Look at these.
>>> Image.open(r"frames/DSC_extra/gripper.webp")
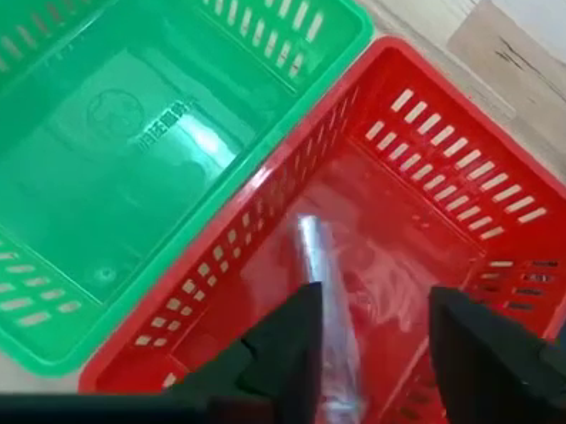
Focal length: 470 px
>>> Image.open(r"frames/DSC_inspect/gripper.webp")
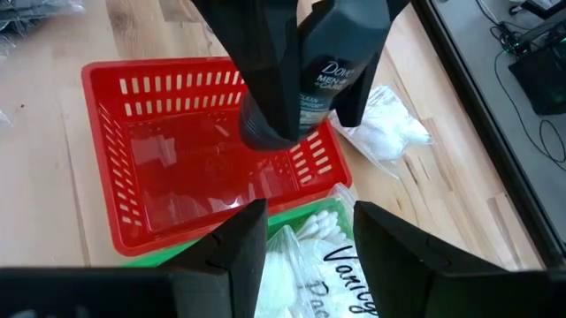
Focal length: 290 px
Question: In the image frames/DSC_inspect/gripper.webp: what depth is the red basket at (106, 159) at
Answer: 15.2 cm

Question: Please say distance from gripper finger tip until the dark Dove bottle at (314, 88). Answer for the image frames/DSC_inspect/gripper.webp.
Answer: 5.0 cm

